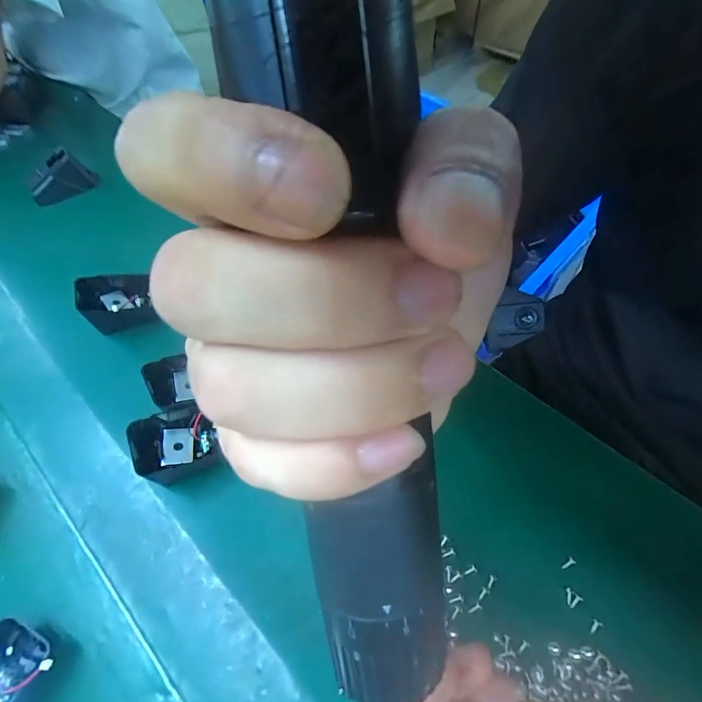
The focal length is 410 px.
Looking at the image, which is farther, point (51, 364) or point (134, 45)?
point (134, 45)

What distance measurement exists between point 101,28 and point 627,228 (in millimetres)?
767

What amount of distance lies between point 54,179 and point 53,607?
0.439 m

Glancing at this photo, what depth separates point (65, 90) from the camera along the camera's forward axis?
59.9 centimetres

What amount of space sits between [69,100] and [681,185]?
2.479ft

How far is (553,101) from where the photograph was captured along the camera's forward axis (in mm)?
232

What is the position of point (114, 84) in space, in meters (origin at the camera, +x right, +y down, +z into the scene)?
(-0.388, -0.438, 0.667)

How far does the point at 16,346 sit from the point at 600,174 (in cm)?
50.1

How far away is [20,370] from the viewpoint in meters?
0.374

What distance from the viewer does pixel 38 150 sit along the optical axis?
0.554 meters

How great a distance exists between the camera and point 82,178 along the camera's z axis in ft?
1.564

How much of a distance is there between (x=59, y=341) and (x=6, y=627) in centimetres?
26.0

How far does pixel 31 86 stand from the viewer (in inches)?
22.50

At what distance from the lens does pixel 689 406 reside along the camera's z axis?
0.880 ft

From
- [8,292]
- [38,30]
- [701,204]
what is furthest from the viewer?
[38,30]

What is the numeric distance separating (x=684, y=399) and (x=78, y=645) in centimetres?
42.1

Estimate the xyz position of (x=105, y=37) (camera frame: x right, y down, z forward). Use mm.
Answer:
(-375, -480, 622)

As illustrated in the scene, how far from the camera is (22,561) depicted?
27.5cm

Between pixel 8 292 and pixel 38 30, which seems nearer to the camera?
pixel 8 292

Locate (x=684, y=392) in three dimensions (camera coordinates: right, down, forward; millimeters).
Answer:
(220, 27, 269)

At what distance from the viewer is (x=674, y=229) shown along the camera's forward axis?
0.811 ft

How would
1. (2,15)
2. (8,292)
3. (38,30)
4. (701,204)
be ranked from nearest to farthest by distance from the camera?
(701,204), (8,292), (2,15), (38,30)

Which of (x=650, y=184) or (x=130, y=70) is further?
(x=130, y=70)
